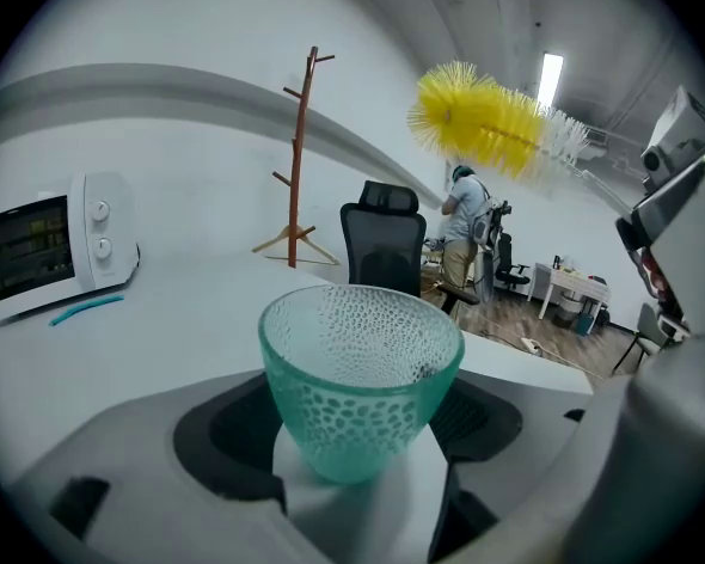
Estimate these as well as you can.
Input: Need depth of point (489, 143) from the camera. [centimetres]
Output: Approximately 8.0cm.
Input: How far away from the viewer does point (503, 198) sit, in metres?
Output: About 2.567m.
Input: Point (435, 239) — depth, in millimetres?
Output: Approximately 1438mm.
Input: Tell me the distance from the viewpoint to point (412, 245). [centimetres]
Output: I'd say 99.7cm.
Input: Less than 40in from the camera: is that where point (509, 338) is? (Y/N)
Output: N.
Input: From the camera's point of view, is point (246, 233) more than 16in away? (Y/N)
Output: Y.
